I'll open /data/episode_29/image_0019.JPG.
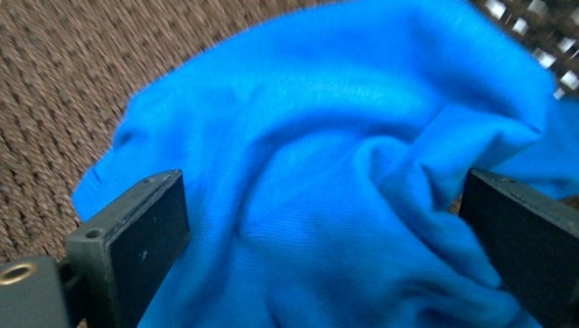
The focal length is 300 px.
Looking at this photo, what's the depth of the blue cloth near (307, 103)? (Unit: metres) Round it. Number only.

0.11

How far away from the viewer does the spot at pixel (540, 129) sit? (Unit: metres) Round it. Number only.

0.09

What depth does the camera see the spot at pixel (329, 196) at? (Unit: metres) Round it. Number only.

0.09

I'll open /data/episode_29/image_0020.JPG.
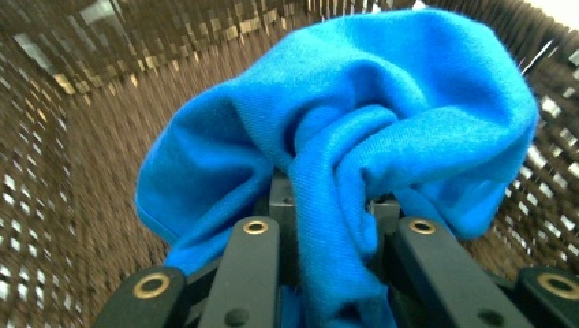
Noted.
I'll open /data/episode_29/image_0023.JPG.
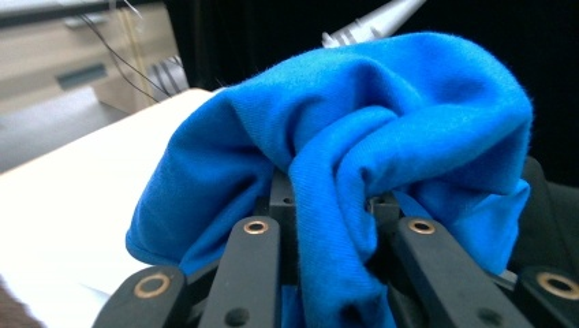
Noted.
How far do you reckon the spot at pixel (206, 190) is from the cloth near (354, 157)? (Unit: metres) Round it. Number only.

0.05

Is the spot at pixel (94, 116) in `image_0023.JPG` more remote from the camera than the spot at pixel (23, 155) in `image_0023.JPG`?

Yep

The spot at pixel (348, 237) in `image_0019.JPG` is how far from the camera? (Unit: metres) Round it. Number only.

0.09

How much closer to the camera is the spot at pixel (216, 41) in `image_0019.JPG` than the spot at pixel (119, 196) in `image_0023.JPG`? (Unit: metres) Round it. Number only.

0.22

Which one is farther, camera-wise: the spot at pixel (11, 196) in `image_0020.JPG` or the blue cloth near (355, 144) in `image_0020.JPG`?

spot at pixel (11, 196) in `image_0020.JPG`

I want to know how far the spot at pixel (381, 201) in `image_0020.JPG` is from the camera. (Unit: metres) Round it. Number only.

0.08

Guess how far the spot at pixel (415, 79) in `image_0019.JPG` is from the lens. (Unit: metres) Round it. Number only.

0.10

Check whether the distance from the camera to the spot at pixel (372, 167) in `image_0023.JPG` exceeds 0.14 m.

Nope

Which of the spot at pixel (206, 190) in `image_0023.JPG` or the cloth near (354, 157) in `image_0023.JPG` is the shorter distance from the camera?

cloth near (354, 157) in `image_0023.JPG`

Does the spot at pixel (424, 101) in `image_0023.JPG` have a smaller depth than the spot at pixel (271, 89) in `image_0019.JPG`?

Yep

